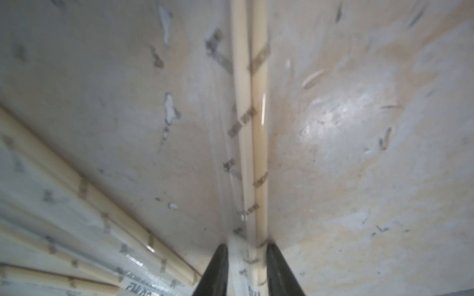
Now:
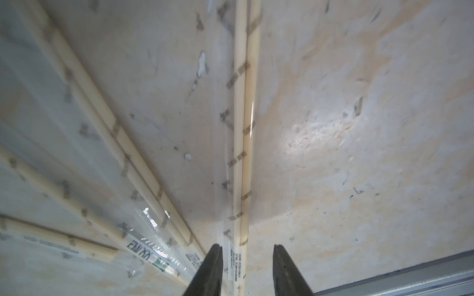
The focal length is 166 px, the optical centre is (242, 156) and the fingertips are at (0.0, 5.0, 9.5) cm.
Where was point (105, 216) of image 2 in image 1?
[99, 263]
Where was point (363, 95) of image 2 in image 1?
[392, 125]
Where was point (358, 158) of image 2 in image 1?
[384, 196]
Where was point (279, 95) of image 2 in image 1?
[275, 135]
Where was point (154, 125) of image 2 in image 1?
[128, 178]
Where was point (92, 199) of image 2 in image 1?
[82, 249]
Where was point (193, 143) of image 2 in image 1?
[176, 193]
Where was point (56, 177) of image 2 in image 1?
[40, 232]
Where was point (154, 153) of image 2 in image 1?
[135, 205]
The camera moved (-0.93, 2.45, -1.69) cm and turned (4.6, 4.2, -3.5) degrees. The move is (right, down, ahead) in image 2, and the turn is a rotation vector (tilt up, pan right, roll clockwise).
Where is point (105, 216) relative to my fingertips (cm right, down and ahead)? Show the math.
Match in image 1: (99, 263)
Lens distortion: small
Corrected for the turn = (99, 263) rotated by (-4.6, -4.2, 3.5) degrees = (59, 281)
Parallax in y = 281 − 216 = 65 px
Pixels from centre = 281 − 156 = 125 px
Depth = (focal length × move down − pixels from centre × move ahead) / parallax = (166 × 2.45 − 125 × (-1.69)) / 65 = (406.7 − (-211.25)) / 65 = 617.95 / 65 = 9.5 cm
Right of the camera ≈ -7.9 cm
Down from the camera ≈ 3.2 cm
Offset = (right, down, depth) − fingertips = (-7.9, 3.2, 9.5) − (0.0, 5.0, 9.5) = (-7.9, -1.8, 0.0) cm
Between the fingers? no
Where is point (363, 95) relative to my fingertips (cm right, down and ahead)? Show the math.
Match in image 1: (392, 125)
Lens distortion: small
Corrected for the turn = (392, 125) rotated by (-4.6, -4.2, 3.5) degrees = (371, 148)
Parallax in y = 148 − 95 = 53 px
Pixels from centre = 148 − 156 = -8 px
Depth = (focal length × move down − pixels from centre × move ahead) / parallax = (166 × 2.45 − (-8) × (-1.69)) / 53 = (406.7 − 13.52) / 53 = 393.18 / 53 = 7.4 cm
Right of the camera = (x − centre x) × depth / focal length = (363 − 242) × 7.4 / 166 = 5.4 cm
Down from the camera = (y − centre y) × depth / focal length = (95 − 156) × 7.4 / 166 = -2.7 cm
Offset = (right, down, depth) − fingertips = (5.4, -2.7, 7.4) − (0.0, 5.0, 9.5) = (5.4, -7.7, -2.1) cm
Between the fingers? no
